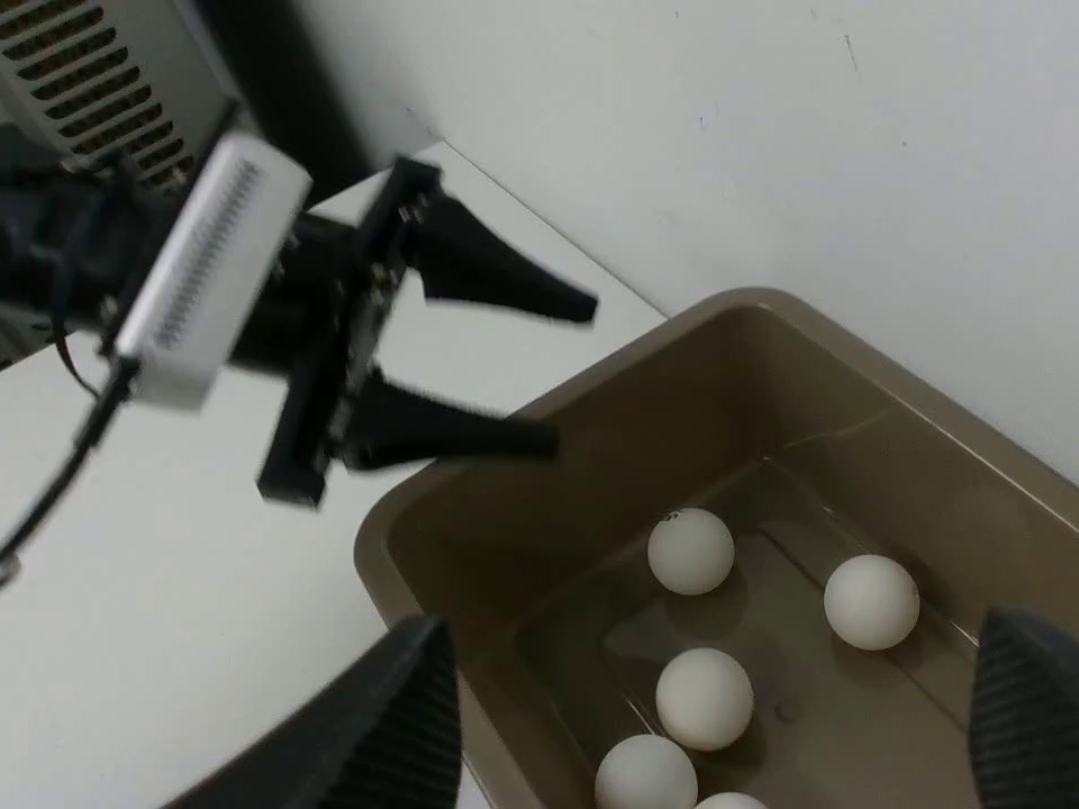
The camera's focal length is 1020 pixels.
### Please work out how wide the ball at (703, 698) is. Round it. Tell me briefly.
roughly 4 cm

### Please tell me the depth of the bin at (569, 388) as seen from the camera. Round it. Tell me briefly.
Maybe 46 cm.

